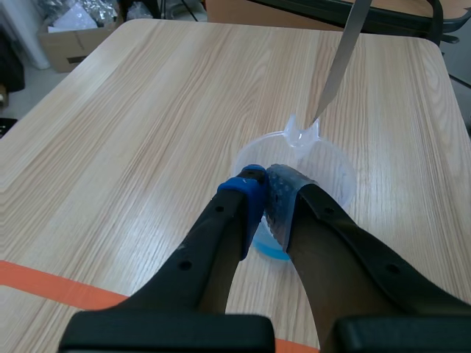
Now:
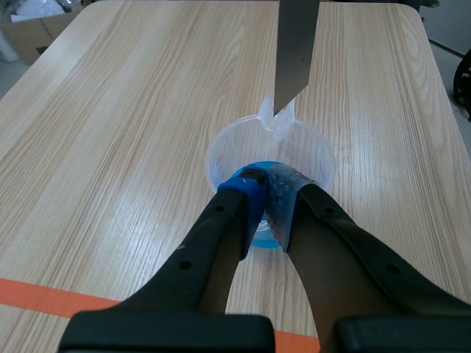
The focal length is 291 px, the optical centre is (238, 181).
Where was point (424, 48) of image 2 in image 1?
[443, 81]
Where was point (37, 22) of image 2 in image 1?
[71, 34]
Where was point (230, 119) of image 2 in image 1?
[253, 135]
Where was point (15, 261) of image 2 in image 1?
[41, 252]
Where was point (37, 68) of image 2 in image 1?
[74, 75]
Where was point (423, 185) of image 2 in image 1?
[439, 211]
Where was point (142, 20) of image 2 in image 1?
[174, 38]
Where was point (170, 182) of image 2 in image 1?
[192, 189]
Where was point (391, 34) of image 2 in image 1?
[411, 65]
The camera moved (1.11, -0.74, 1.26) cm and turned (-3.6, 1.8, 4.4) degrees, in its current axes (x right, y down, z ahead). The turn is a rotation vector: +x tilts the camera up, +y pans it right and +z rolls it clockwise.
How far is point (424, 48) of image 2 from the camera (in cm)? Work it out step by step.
Same point in image 1: (443, 81)
Lens distortion: small
With the camera's turn undone = (443, 81) rotated by (3.6, -1.8, -4.4) degrees = (426, 47)
Shift in x = 426 - 424 = 2 px, too small to triangulate
Depth by eye ~ 41.5 cm
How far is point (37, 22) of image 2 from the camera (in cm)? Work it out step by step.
Same point in image 1: (71, 34)
Lens distortion: small
With the camera's turn undone = (71, 34) rotated by (3.6, -1.8, -4.4) degrees = (40, 22)
Shift in x = 40 - 37 = 3 px, too small to triangulate
Depth by eye ~ 170.7 cm
